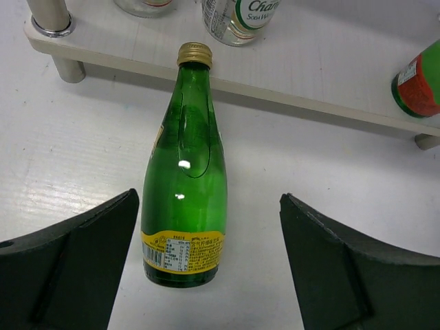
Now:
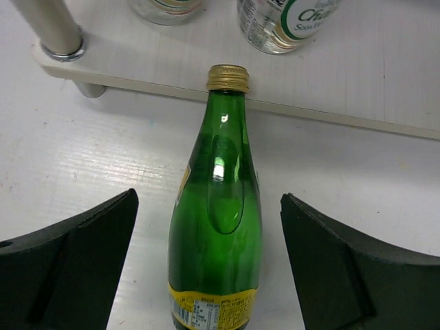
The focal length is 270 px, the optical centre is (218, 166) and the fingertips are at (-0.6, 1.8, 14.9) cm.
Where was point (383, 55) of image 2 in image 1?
[319, 53]
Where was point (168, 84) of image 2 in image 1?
[145, 62]
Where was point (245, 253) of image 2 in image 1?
[212, 197]
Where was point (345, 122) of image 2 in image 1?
[293, 103]
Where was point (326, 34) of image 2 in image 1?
[273, 34]
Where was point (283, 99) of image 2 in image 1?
[241, 80]
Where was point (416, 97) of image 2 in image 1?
[347, 86]
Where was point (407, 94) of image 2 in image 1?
[340, 83]
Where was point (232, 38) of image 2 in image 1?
[198, 32]
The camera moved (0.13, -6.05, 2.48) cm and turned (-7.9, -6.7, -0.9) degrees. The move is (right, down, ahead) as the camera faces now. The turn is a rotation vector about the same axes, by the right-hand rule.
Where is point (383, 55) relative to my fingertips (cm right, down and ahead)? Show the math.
Match in image 1: (319, 53)
Lens distortion: small
Corrected for the turn = (319, 53) rotated by (7.9, 6.7, 0.9) degrees = (368, 0)
Disparity in y = 0 − 55 = -55 px
Pixels from centre = 0 − 166 = -166 px
Depth = (focal length × move down − pixels from centre × move ahead) / disparity = (270 × (-6.05) − (-166) × 2.48) / (-55) = (-1633.5 − (-411.68)) / (-55) = -1221.82 / (-55) = 22.2 cm
Right of the camera ≈ 13.7 cm
Down from the camera ≈ -9.3 cm
Offset = (right, down, depth) − fingertips = (13.7, -9.3, 22.2) − (-0.6, 1.8, 14.9) = (14.3, -11.1, 7.3) cm
Is that point where the fingertips would close? no
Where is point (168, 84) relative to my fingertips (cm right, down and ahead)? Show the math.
Match in image 1: (145, 62)
Lens distortion: small
Corrected for the turn = (145, 62) rotated by (7.9, 6.7, 0.9) degrees = (176, 19)
Disparity in y = 19 − 84 = -65 px
Pixels from centre = 19 − 166 = -147 px
Depth = (focal length × move down − pixels from centre × move ahead) / disparity = (270 × (-6.05) − (-147) × 2.48) / (-65) = (-1633.5 − (-364.56)) / (-65) = -1268.94 / (-65) = 19.5 cm
Right of the camera = (x − centre x) × depth / focal length = (168 − 218) × 19.5 / 270 = -3.6 cm
Down from the camera = (y − centre y) × depth / focal length = (84 − 166) × 19.5 / 270 = -5.9 cm
Offset = (right, down, depth) − fingertips = (-3.6, -5.9, 19.5) − (-0.6, 1.8, 14.9) = (-3.0, -7.7, 4.6) cm
Is that point where the fingertips would close? no
